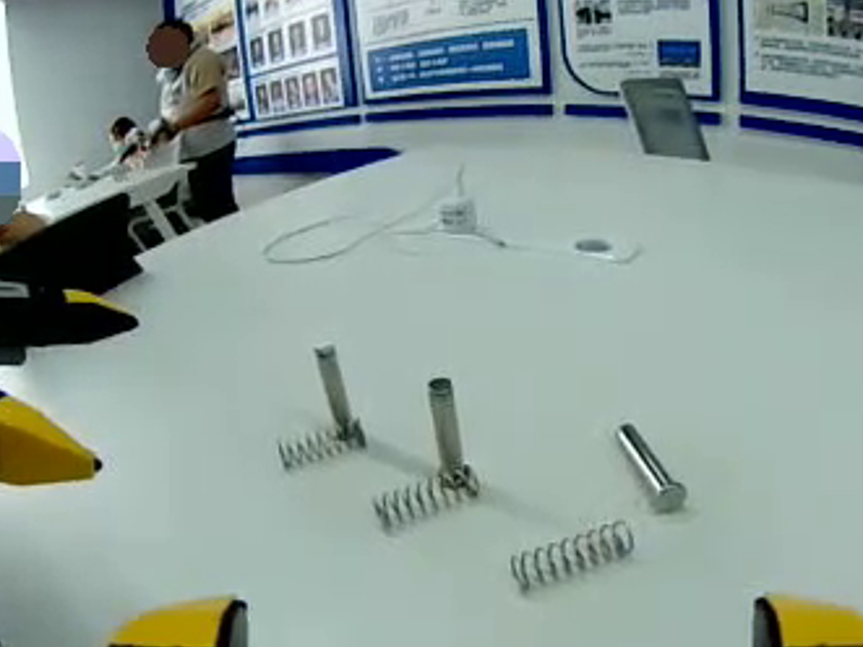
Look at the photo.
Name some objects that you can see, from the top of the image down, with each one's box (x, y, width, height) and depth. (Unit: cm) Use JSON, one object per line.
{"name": "gray laptop", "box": [621, 78, 88, 84], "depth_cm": 134.3}
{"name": "metal pin", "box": [315, 344, 40, 92], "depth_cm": 28.7}
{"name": "metal pin", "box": [428, 378, 39, 97], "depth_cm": 24.7}
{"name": "metal spring", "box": [279, 420, 86, 50], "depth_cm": 30.6}
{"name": "metal pin", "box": [615, 423, 73, 91], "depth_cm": 23.9}
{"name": "metal spring", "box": [373, 464, 107, 66], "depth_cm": 26.2}
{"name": "metal spring", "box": [511, 519, 123, 73], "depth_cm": 22.5}

